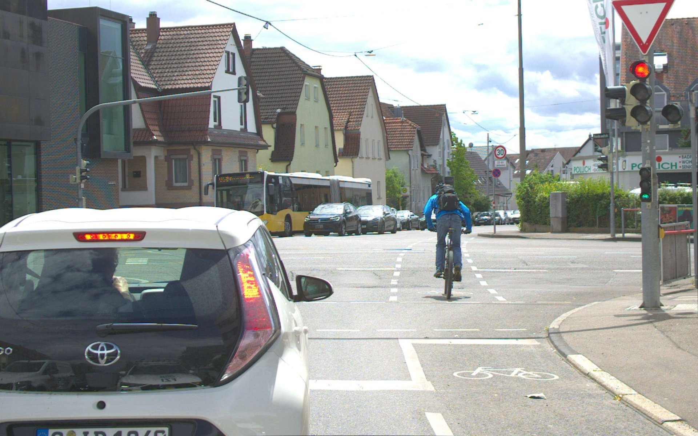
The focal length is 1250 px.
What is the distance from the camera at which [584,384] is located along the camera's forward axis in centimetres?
1049

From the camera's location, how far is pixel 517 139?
5213 centimetres

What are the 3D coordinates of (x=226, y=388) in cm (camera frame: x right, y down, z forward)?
(-46, 67, 481)

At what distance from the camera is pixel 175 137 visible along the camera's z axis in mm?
61650

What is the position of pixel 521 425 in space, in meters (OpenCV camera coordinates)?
(1.21, 1.46, 8.63)

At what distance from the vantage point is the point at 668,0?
629 inches

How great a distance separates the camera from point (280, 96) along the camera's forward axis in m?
76.6

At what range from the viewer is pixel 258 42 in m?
79.6

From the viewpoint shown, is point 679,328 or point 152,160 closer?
point 679,328

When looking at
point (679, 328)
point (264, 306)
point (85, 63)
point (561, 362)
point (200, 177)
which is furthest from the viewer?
point (200, 177)

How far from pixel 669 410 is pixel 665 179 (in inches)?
1831

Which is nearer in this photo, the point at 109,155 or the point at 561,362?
the point at 561,362

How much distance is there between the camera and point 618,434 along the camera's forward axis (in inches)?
323

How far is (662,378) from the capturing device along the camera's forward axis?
10206 millimetres

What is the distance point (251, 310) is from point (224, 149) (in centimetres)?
5864

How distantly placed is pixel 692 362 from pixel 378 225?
156ft

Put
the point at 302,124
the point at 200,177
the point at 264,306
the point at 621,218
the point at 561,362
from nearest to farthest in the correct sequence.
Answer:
1. the point at 264,306
2. the point at 561,362
3. the point at 621,218
4. the point at 200,177
5. the point at 302,124

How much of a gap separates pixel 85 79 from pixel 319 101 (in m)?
29.5

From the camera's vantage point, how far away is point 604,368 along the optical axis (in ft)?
36.4

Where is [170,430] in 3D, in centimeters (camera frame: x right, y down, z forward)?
(-68, 83, 478)

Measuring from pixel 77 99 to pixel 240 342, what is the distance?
4627 centimetres

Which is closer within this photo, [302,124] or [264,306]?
[264,306]

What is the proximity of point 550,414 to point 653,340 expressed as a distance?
4.01 meters
